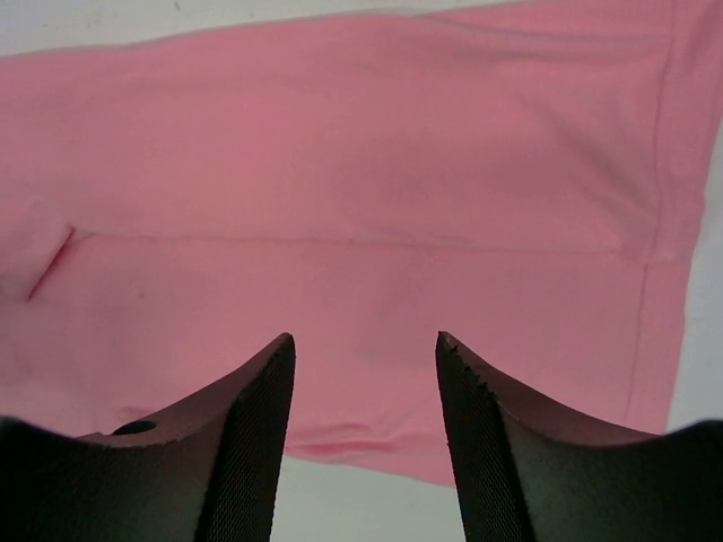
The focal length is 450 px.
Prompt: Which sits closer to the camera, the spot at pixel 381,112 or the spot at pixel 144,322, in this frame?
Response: Of the spot at pixel 381,112 and the spot at pixel 144,322, the shallower in depth is the spot at pixel 381,112.

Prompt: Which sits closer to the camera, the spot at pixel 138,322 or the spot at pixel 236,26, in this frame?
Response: Of the spot at pixel 138,322 and the spot at pixel 236,26, the shallower in depth is the spot at pixel 236,26.

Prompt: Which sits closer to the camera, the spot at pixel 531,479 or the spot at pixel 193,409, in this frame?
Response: Of the spot at pixel 531,479 and the spot at pixel 193,409, the shallower in depth is the spot at pixel 531,479.

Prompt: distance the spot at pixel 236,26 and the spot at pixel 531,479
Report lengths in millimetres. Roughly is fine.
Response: The segment joining the spot at pixel 236,26 and the spot at pixel 531,479 has a length of 288 mm.

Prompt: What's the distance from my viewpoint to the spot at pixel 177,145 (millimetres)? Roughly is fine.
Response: Along the camera's viewing axis, the spot at pixel 177,145 is 291 mm out.

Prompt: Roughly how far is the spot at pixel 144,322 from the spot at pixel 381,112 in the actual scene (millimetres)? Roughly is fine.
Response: The spot at pixel 144,322 and the spot at pixel 381,112 sit about 243 mm from each other.

